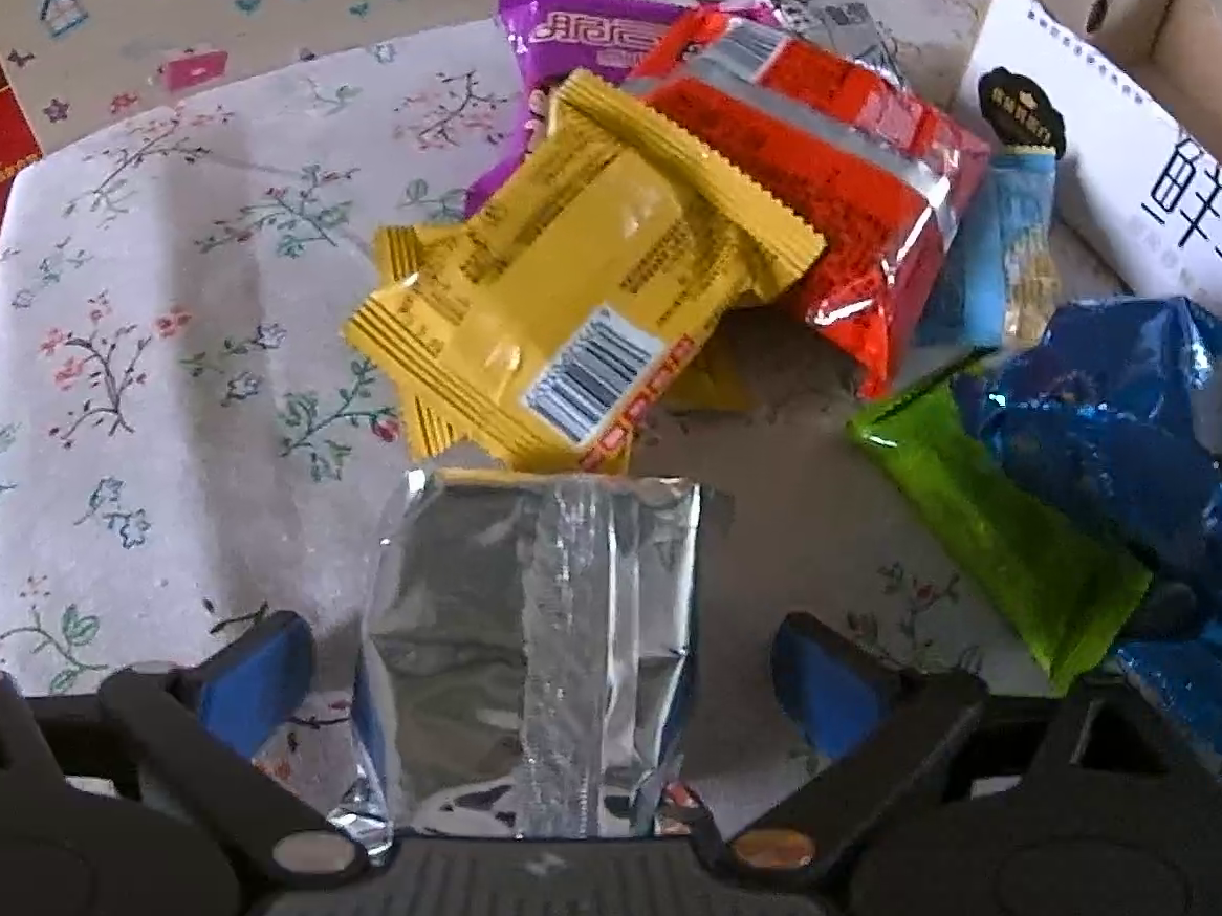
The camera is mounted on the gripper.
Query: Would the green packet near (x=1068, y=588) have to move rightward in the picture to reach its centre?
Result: no
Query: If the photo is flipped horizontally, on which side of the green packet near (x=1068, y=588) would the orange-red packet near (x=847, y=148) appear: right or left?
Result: right
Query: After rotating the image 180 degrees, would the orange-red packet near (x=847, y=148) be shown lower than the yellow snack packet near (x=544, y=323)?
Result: yes
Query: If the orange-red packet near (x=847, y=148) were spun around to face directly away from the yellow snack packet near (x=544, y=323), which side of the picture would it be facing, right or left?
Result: right
